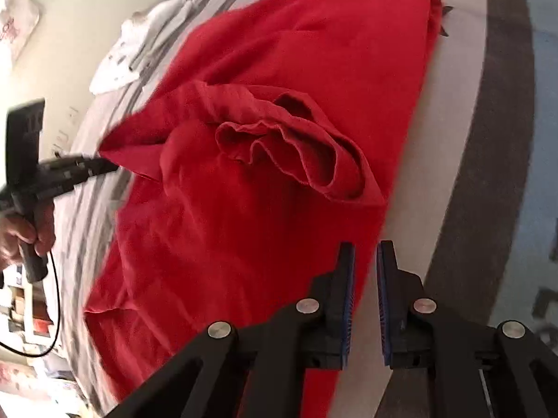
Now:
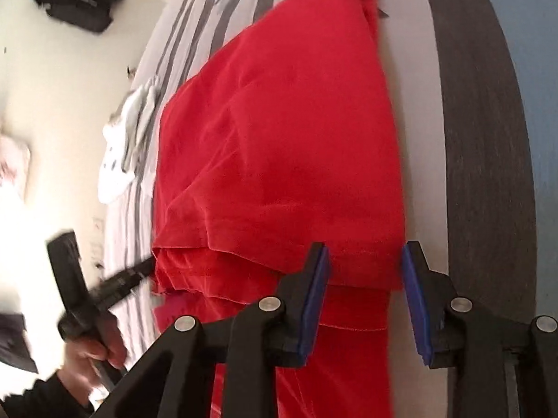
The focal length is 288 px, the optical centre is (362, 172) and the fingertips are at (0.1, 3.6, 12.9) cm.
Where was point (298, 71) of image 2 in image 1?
[352, 41]
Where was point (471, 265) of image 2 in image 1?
[454, 261]
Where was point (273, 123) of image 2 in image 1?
[312, 73]
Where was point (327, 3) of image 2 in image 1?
out of view
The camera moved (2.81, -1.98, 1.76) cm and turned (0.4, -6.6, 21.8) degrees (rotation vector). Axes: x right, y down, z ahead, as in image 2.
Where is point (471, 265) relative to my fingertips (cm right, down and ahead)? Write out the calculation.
Match in image 1: (454, 261)
Lens distortion: too large to triangulate
Depth ~ 11.4 cm
Right of the camera ~ 4.7 cm
Down from the camera ~ 4.1 cm
Offset = (right, down, depth) - fingertips = (4.7, 4.1, 11.4) - (0.1, 3.6, 12.9) = (4.6, 0.5, -1.5) cm
Between the fingers? maybe
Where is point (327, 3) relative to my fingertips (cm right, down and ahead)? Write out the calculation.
Match in image 1: out of view, so can't triangulate
Depth ~ 18.1 cm
Right of the camera ~ -2.5 cm
Down from the camera ~ -12.2 cm
Offset = (right, down, depth) - fingertips = (-2.5, -12.2, 18.1) - (0.1, 3.6, 12.9) = (-2.6, -15.8, 5.2) cm
Between the fingers? no
